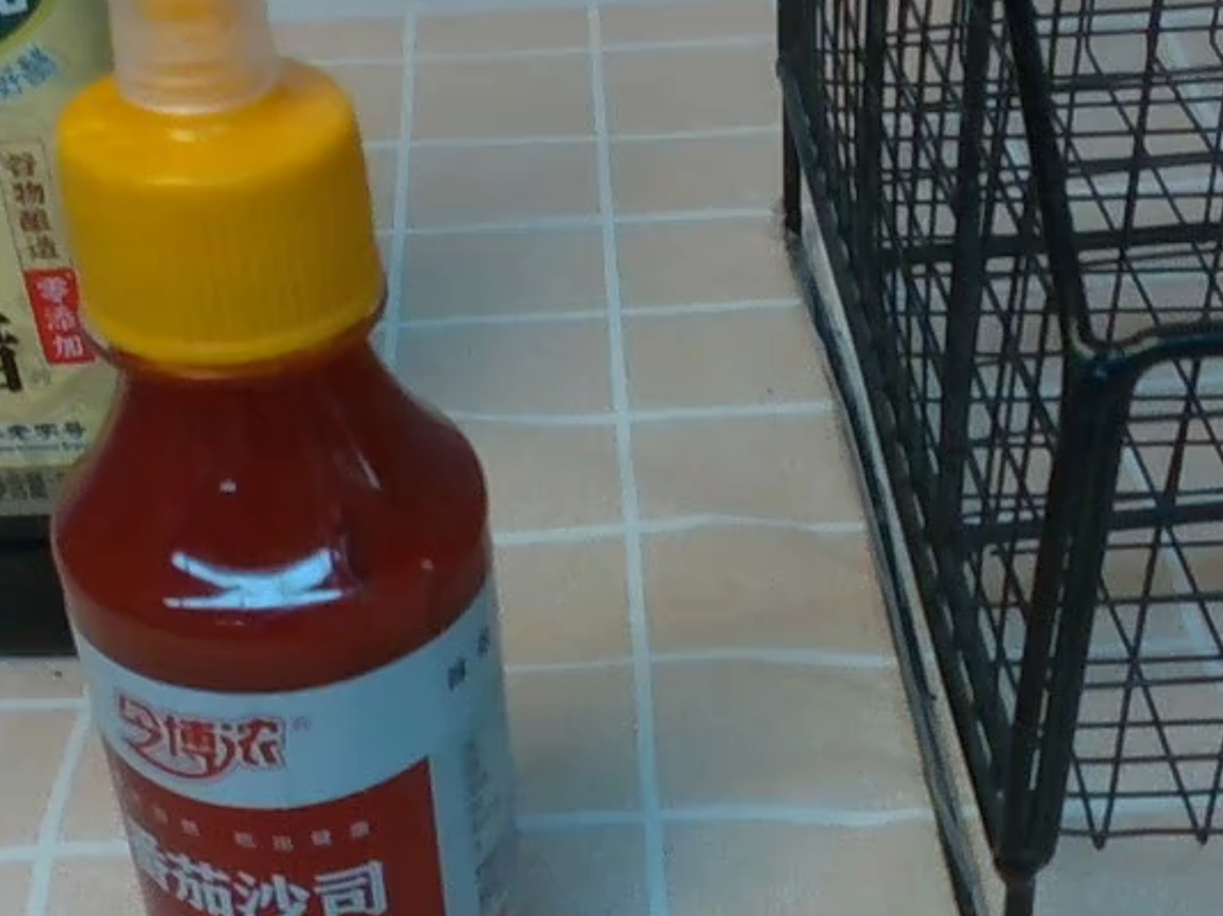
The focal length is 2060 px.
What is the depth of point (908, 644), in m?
0.36
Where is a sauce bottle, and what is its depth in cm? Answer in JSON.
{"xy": [275, 546], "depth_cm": 22.0}
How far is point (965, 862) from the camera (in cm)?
31.6
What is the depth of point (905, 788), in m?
0.33
